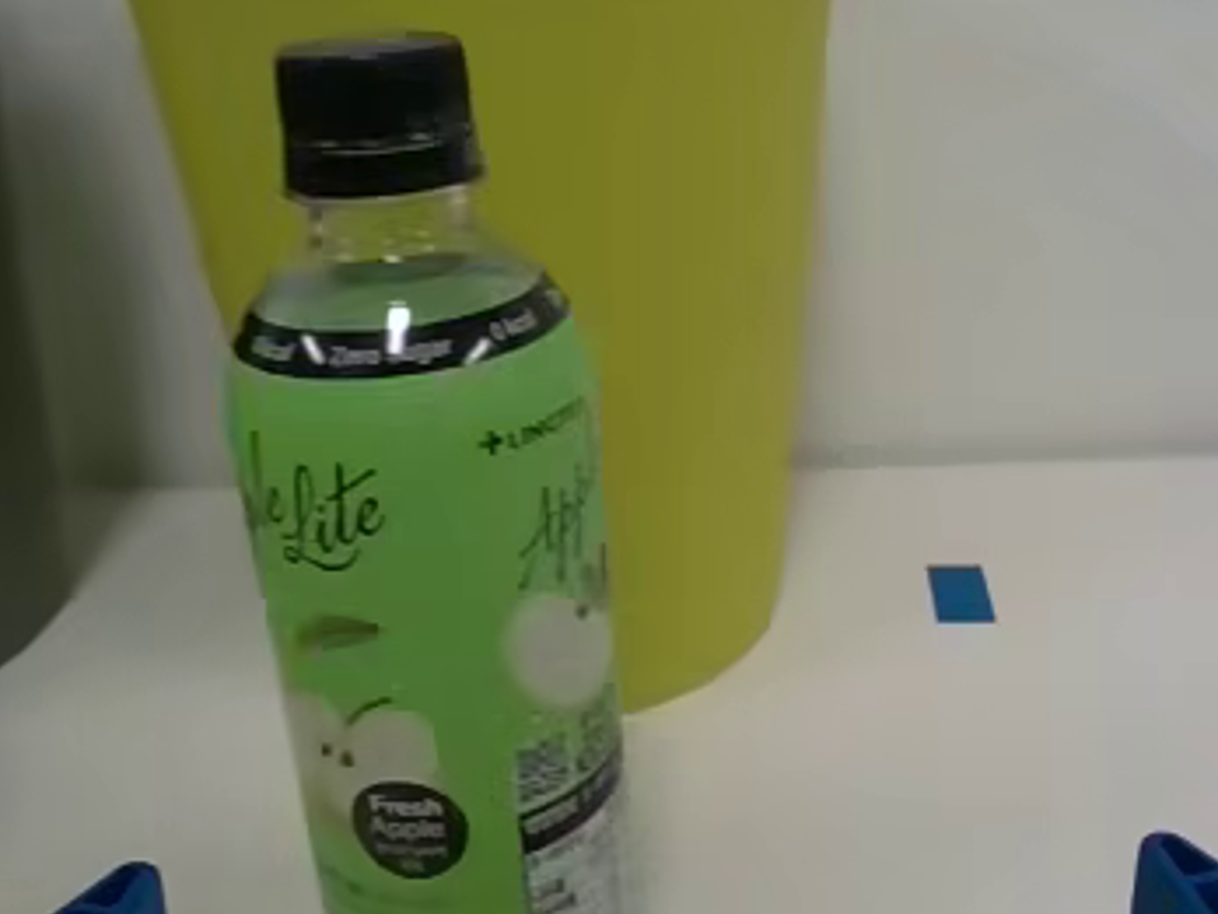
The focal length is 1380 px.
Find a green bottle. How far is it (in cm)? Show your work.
Position in the image: (414, 453)
Endpoints: (268, 600), (602, 558)
Span in the image = √((602 - 268)² + (600 - 558)²) = 337 px
Physical span ≈ 5.7 cm
Distance = focal length · physical span / span in the image = 1380 · 5.7 / 337 = 23.3 cm
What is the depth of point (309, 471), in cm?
21.5
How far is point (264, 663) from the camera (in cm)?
44.8
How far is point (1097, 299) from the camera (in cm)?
53.5
